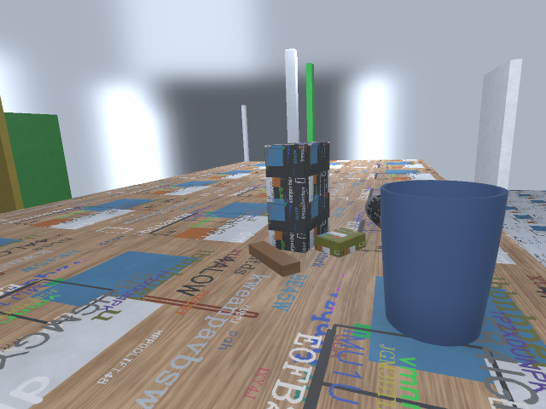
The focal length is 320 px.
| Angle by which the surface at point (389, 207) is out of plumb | 2 degrees |
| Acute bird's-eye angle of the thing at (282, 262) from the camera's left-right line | 61 degrees |
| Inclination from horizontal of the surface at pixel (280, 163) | 90 degrees |
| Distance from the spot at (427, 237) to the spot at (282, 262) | 7.3 in |
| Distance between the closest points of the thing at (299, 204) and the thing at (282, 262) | 0.4 in |
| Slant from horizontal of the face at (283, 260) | 1 degree |
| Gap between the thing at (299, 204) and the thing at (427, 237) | 5.6 in |
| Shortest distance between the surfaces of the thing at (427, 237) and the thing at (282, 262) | 4.3 in |
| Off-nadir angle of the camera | 78 degrees |
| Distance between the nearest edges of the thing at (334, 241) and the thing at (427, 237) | 4.4 in |
